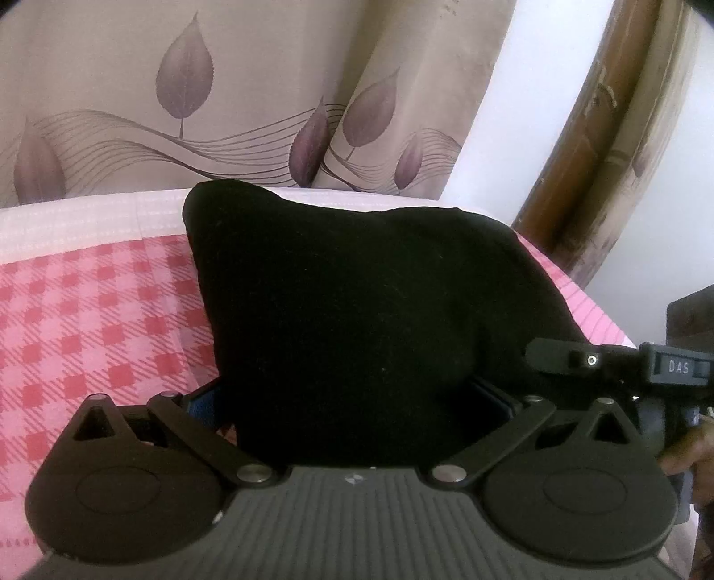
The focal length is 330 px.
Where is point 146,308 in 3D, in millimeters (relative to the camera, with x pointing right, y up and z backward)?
(-122, -7, -169)

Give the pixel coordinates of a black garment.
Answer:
[357,312]

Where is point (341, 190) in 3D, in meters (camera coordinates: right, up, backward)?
(-0.015, 0.120, -0.364)

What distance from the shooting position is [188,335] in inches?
6.64

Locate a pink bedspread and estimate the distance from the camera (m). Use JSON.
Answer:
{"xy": [103, 321], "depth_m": 0.150}

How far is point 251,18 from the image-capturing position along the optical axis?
201 mm

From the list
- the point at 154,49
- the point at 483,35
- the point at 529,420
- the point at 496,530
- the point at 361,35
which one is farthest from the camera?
the point at 483,35

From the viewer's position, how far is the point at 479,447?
0.070 metres

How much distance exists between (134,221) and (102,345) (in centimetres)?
12.3

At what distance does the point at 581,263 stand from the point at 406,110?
3.525 feet

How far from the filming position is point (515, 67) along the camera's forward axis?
40.2 centimetres

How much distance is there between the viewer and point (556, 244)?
3.651 ft

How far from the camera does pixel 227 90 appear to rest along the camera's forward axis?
0.241 meters

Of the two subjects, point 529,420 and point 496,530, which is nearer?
point 496,530

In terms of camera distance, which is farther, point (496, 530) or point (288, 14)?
point (288, 14)

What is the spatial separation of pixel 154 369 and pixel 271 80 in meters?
0.262

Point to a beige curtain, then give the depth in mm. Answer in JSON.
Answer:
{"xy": [223, 89], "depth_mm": 238}

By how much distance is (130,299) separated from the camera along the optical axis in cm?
16.9

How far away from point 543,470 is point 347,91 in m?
0.357

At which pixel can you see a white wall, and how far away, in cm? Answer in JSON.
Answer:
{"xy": [531, 112], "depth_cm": 51.3}

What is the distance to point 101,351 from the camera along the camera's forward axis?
13.7 centimetres
